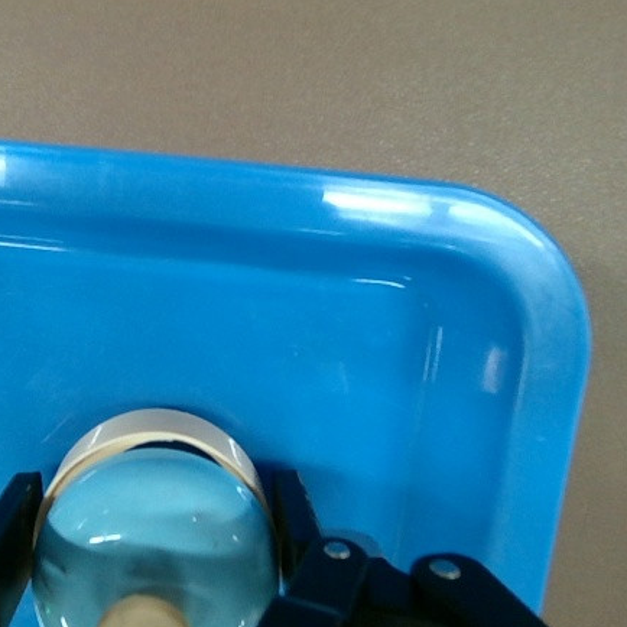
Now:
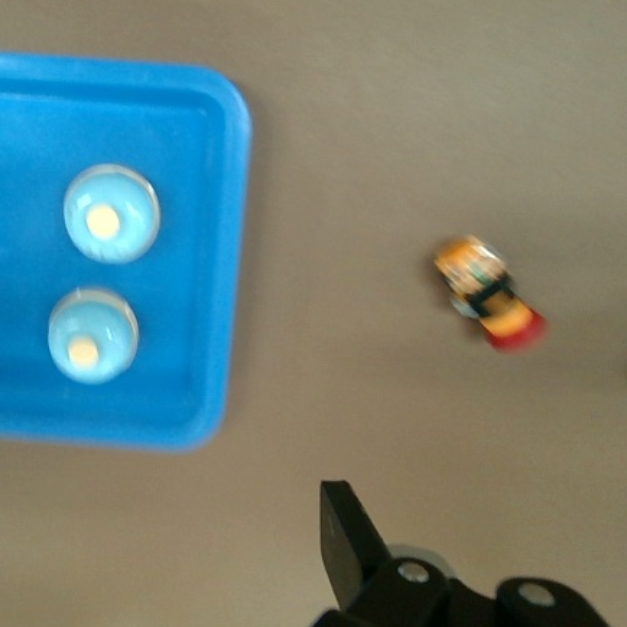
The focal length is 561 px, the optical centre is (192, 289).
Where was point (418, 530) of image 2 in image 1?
out of view
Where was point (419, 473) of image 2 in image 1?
out of view
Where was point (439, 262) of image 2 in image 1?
out of view
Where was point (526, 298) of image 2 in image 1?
out of view
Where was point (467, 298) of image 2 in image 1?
out of view
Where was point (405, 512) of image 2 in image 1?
out of view
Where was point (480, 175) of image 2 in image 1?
out of view
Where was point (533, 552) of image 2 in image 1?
out of view
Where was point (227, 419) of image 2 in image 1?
out of view
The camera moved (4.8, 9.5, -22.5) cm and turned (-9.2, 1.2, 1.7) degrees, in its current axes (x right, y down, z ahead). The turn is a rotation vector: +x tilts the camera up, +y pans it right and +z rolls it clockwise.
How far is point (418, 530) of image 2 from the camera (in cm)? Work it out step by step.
Same point in image 1: out of view, so can't triangulate
Depth ≈ 46.3 cm
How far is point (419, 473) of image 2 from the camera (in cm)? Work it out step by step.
Same point in image 1: out of view, so can't triangulate
Depth ≈ 44.7 cm
